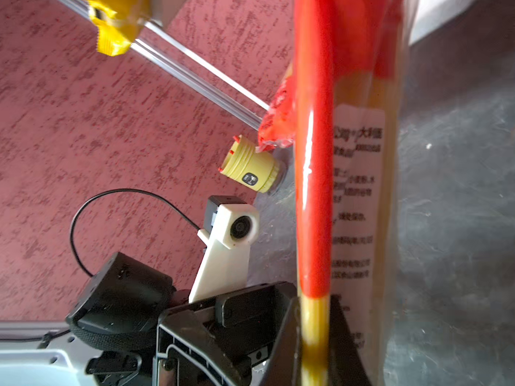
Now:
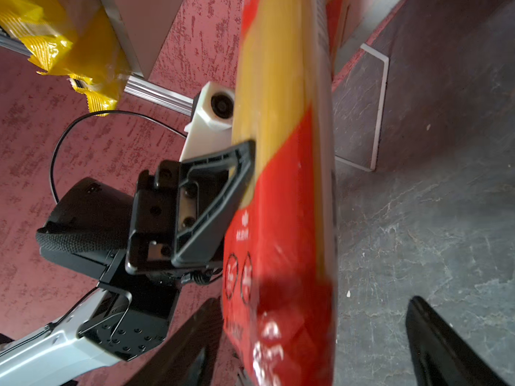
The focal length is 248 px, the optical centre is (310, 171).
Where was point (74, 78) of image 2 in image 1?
[94, 6]
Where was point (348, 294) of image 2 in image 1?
hidden
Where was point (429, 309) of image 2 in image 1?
on the gripper
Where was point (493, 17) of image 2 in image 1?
[506, 59]
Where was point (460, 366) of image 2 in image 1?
on the gripper
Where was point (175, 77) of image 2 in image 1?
[176, 38]
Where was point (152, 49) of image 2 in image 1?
[177, 1]
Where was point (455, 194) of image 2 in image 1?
[445, 212]
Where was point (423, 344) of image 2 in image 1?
on the gripper
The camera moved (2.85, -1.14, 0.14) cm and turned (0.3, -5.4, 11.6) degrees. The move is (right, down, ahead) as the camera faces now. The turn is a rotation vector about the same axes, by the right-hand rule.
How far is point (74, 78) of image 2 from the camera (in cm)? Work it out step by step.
In image 1: (94, 6)
Lens distortion: small, but non-square pixels can throw off triangulation
Estimated depth ≈ 20.8 cm
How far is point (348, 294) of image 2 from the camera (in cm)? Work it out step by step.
In image 1: hidden, so can't triangulate
Estimated depth ≈ 35.8 cm
